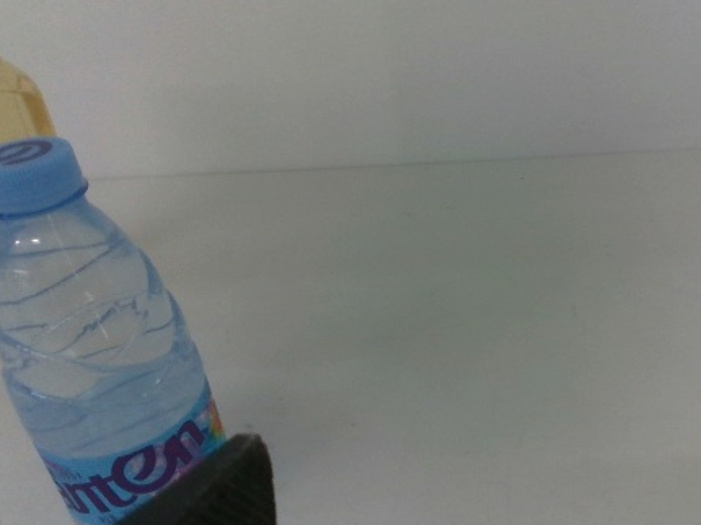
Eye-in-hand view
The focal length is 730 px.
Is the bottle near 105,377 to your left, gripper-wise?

Yep.

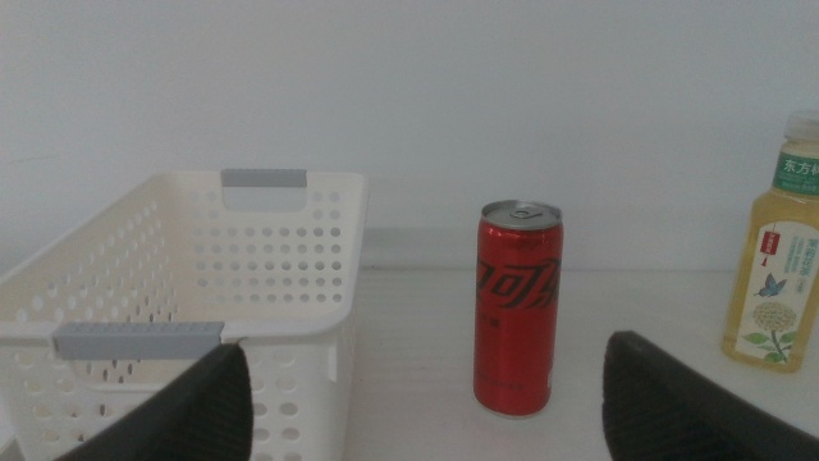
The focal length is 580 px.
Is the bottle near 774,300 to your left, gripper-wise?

Nope.

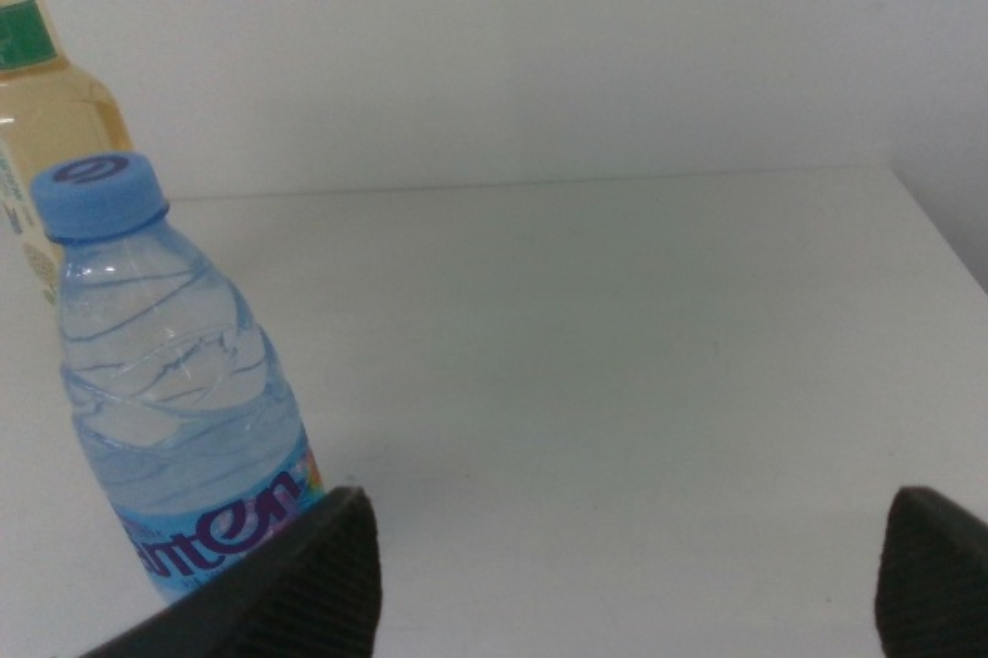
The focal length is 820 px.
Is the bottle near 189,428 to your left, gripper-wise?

Yep.

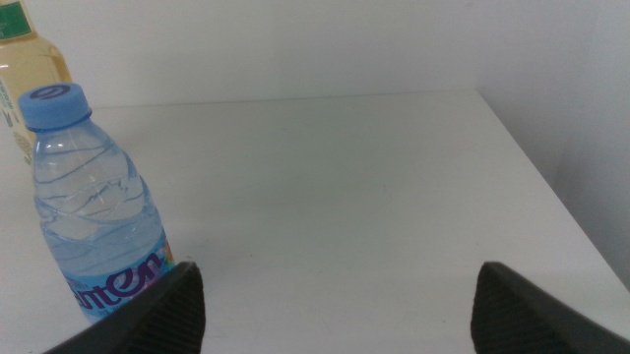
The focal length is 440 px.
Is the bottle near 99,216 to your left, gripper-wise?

Yep.

